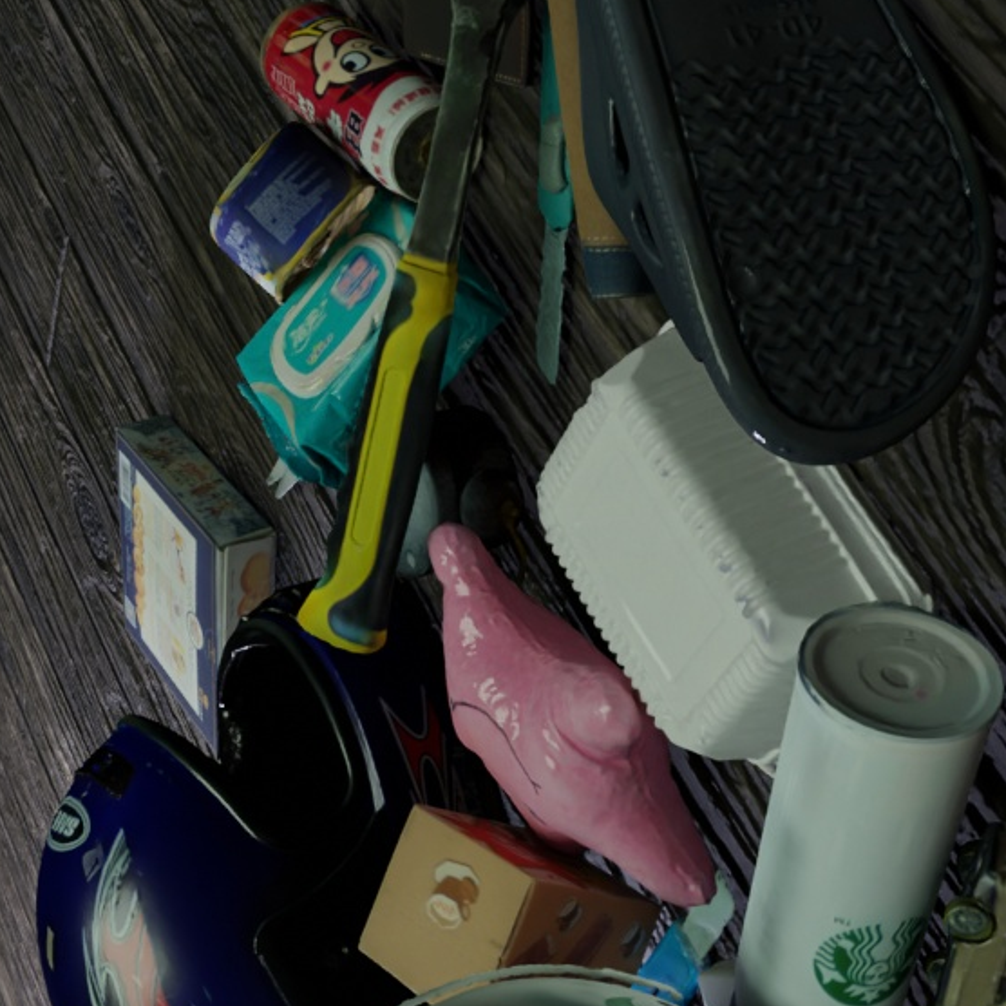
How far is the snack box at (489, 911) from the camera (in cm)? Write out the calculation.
Edges: (365, 919), (658, 919)
Physical span ≈ 13.9 cm
Span in the image = 658 − 365 = 293 px
Focal length ≈ 1660 px
Distance from the camera = focal length × physical span ÷ span in the image = 1660 × 13.9 ÷ 293 = 78.8 cm
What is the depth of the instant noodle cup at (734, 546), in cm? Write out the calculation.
Edges: (656, 335), (930, 607)
Physical span ≈ 15.3 cm
Span in the image = √((930 − 656)² + (607 − 335)²) = 386 px
Distance from the camera = focal length × physical span ÷ span in the image = 1660 × 15.3 ÷ 386 = 65.8 cm
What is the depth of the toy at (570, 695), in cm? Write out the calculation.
Edges: (429, 540), (713, 896)
Physical span ≈ 20.7 cm
Span in the image = √((713 − 429)² + (896 − 540)²) = 455 px
Distance from the camera = focal length × physical span ÷ span in the image = 1660 × 20.7 ÷ 455 = 75.5 cm
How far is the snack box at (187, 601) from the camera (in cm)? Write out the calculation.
Edges: (193, 442), (208, 745)
Physical span ≈ 21.6 cm
Span in the image = √((208 − 193)² + (745 − 442)²) = 303 px
Distance from the camera = focal length × physical span ÷ span in the image = 1660 × 21.6 ÷ 303 = 118.3 cm
